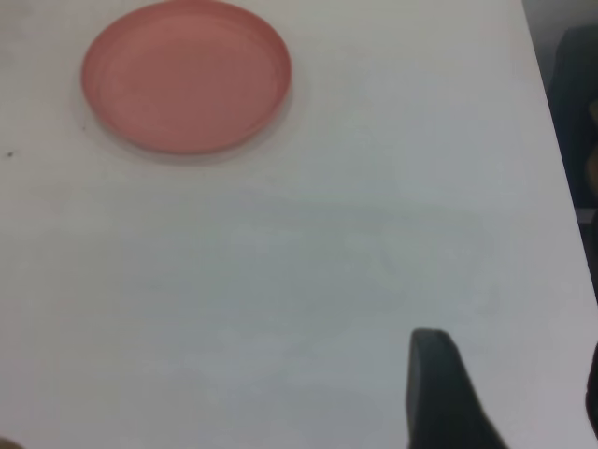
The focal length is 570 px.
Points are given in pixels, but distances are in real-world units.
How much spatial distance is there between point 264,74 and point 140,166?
0.163 metres

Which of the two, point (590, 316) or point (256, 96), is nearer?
point (590, 316)

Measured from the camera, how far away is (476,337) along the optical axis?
1.481ft

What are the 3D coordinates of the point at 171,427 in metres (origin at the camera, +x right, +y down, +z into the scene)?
(-0.088, 0.142, 0.410)

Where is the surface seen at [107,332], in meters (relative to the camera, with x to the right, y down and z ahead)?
(-0.145, 0.080, 0.445)

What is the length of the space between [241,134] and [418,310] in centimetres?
22.9

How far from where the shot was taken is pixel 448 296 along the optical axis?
46.9 cm

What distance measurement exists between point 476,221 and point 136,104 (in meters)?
0.339

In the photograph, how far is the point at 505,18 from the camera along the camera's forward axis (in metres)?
0.652

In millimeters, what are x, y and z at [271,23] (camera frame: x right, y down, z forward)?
(-25, -227, 633)

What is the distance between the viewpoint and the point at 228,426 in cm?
41.1

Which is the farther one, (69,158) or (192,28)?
(192,28)

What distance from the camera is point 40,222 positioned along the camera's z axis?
1.612 feet

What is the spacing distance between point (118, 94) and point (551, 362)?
456 mm

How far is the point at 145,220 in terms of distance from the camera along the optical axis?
0.497 m

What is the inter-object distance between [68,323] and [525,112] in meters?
0.470

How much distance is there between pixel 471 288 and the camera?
1.553 feet

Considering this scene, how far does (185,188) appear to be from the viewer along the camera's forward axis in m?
0.516

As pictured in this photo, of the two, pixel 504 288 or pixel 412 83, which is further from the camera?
pixel 412 83

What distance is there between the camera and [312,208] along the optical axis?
1.669ft

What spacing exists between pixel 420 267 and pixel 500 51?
0.954 ft
